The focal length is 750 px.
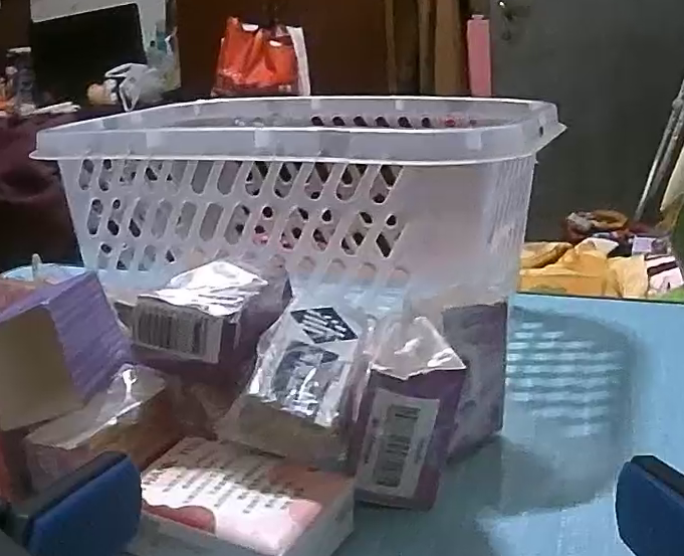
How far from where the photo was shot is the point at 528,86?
258.9 cm

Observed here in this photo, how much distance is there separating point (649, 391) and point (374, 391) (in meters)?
0.168

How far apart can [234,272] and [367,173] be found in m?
0.075

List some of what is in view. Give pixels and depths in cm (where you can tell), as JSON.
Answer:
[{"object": "pink tissue pack", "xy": [240, 517], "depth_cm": 22.7}, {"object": "small blue table", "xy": [642, 416], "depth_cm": 32.0}, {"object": "clear slotted plastic basket", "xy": [290, 195]}, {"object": "purple box", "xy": [54, 341], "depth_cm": 23.9}]

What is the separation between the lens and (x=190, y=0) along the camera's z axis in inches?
99.11

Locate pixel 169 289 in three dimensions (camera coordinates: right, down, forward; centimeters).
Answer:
(-6.5, 0.4, 28.0)

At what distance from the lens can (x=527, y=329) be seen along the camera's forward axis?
0.432 metres

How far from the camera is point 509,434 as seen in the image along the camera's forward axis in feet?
1.044

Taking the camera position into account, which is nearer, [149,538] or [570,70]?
[149,538]

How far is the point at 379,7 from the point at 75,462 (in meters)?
2.331

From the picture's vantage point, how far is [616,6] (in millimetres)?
2424

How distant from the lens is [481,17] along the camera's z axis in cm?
260.1

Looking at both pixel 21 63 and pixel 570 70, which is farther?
pixel 21 63

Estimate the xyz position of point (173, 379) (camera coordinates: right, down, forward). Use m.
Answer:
(-0.064, 0.038, 0.276)

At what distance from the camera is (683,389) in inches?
13.47

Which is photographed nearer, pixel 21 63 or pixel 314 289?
pixel 314 289

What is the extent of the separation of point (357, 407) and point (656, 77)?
2.591 meters

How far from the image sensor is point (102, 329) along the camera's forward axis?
0.874 feet
